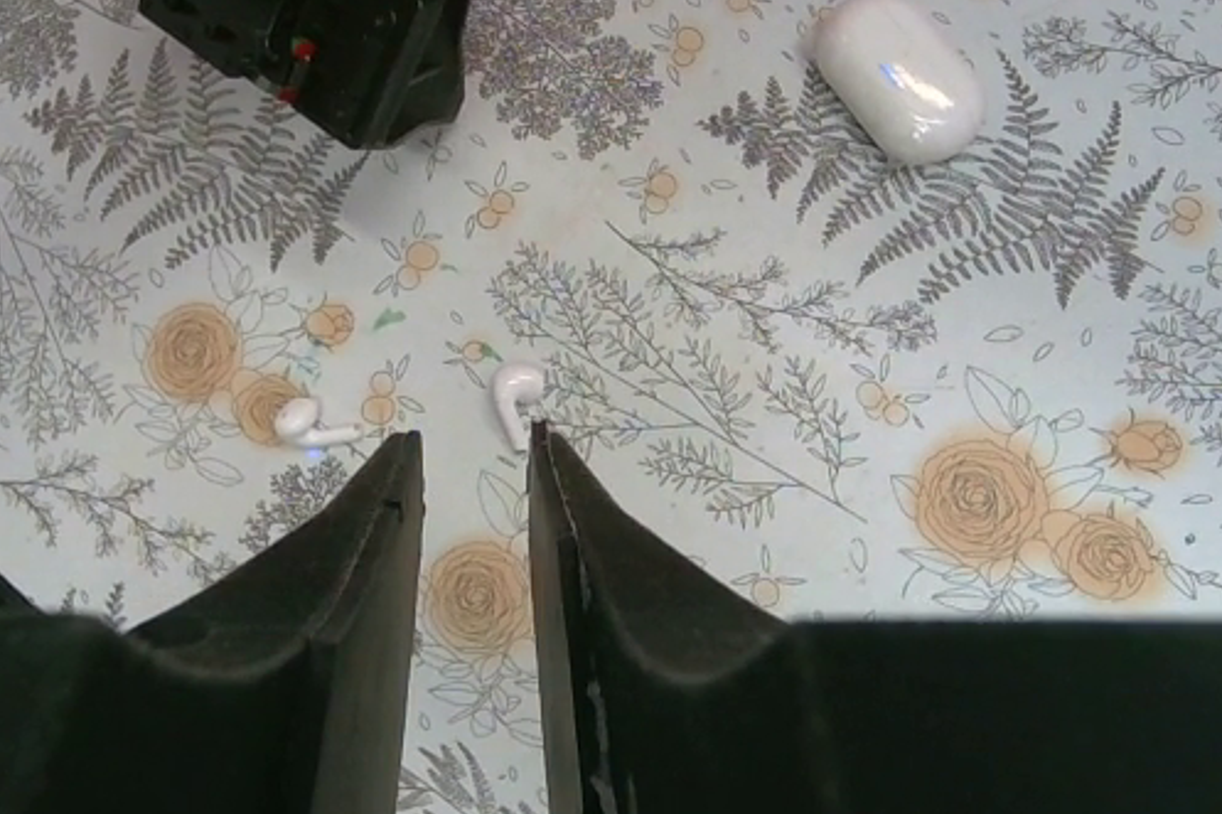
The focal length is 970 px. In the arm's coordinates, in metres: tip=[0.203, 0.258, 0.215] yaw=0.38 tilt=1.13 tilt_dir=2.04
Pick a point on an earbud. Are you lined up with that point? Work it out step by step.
Earbud: pixel (517, 382)
Where the gripper would land if lowered straight down: (586, 521)
Gap right in the image: about -0.022 m
Gap up in the image: about 0.049 m
Image right, in the arm's axes = (cos(yaw), sin(yaw)) = (cos(0.38), sin(0.38)) = (0.929, 0.371)
Image up, in the arm's axes = (-sin(yaw), cos(yaw)) = (-0.371, 0.929)
Move = gap right * image right + gap up * image up = -0.022 * (0.929, 0.371) + 0.049 * (-0.371, 0.929) = (-0.039, 0.037) m
Goal = tip + move = (0.203, 0.258) + (-0.039, 0.037) = (0.164, 0.295) m
Length of the move = sqrt((-0.039)^2 + 0.037^2) = 0.054 m
Lined up (within 0.02 m)? 0.054 >= 0.02, so no
